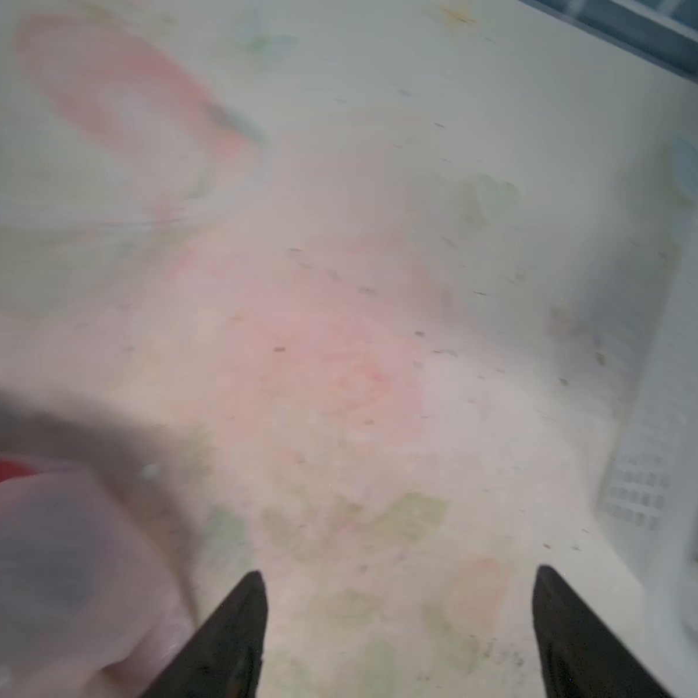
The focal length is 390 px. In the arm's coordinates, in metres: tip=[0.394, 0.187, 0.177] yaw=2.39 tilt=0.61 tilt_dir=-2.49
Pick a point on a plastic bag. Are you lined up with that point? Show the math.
Plastic bag: pixel (29, 594)
Where the gripper would land if it went straight down: (359, 477)
Offset right in the image ≈ -0.146 m
Offset up in the image ≈ -0.035 m
Image right, in the arm's axes = (cos(yaw), sin(yaw)) = (cos(2.39), sin(2.39)) = (-0.731, 0.683)
Image up, in the arm's axes = (-sin(yaw), cos(yaw)) = (-0.683, -0.731)
Move = offset right × image right + offset up × image up = -0.146 × (-0.731, 0.683) + (-0.035) × (-0.683, -0.731) = (0.131, -0.074) m
Goal = tip + move = (0.394, 0.187) + (0.131, -0.074) = (0.525, 0.113) m
Distance to move = √(0.131² + (-0.074)²) = 0.150 m
Lined up (within 0.02 m)? 0.150 ≥ 0.02, so no
